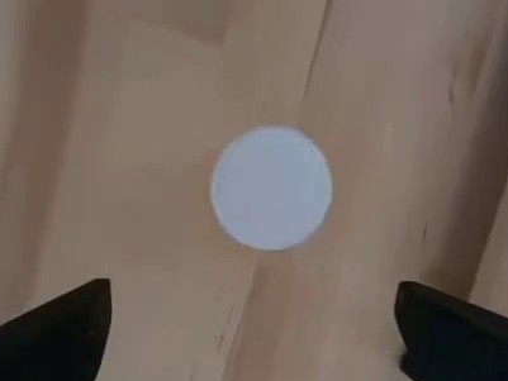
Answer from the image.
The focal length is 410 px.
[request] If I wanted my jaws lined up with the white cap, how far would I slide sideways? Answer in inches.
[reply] Right 0.2 inches
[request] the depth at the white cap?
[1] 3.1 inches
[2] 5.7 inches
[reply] 2
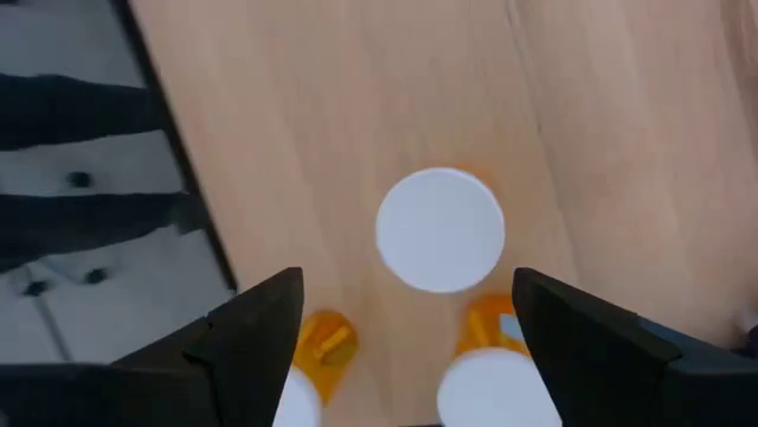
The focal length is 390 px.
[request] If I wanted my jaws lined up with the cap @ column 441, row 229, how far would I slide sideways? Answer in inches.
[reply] Right 0.5 inches
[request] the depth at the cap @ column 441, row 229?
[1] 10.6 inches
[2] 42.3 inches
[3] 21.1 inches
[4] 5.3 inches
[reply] 4
